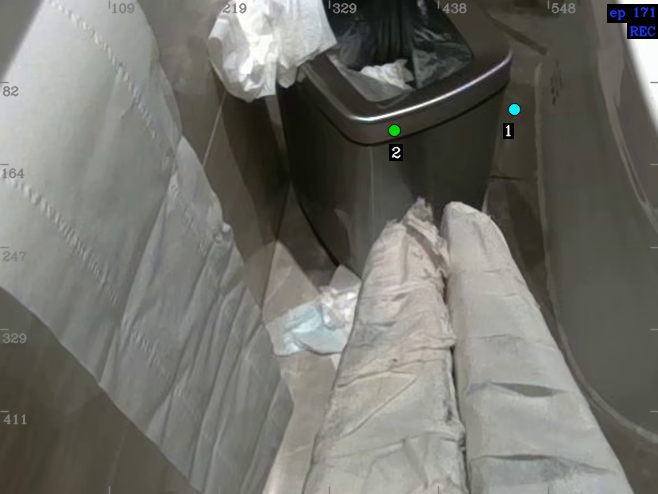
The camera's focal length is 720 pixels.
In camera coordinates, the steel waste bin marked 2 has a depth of 0.600 meters.
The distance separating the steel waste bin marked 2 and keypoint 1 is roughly 0.464 meters.
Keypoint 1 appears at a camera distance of 1.003 meters.
